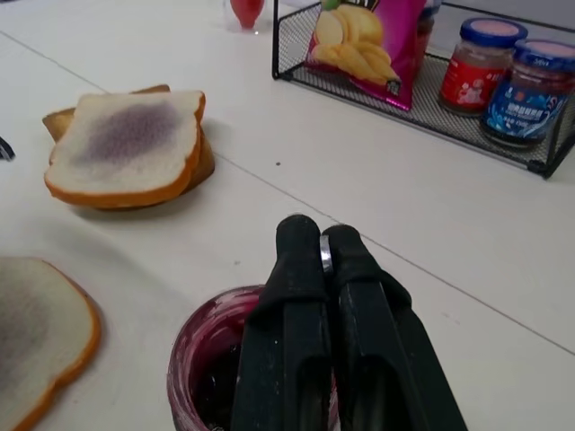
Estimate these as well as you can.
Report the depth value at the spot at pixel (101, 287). about 212 millimeters
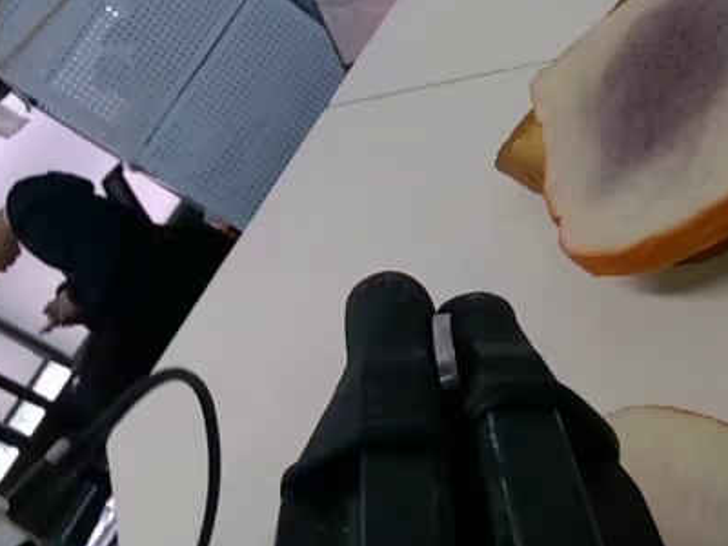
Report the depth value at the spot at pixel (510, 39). about 445 millimeters
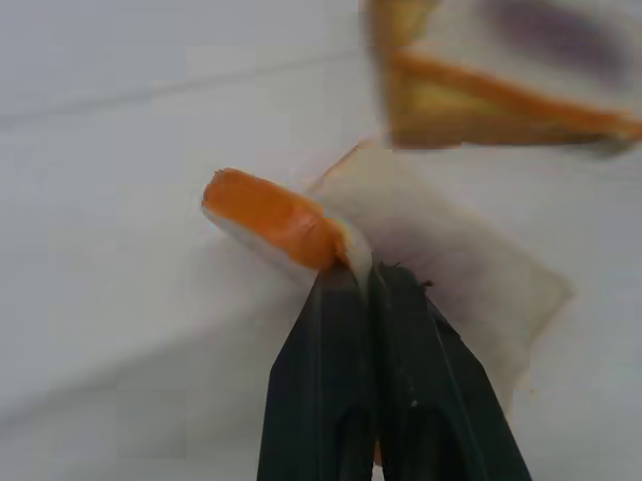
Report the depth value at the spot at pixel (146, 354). about 152 millimeters
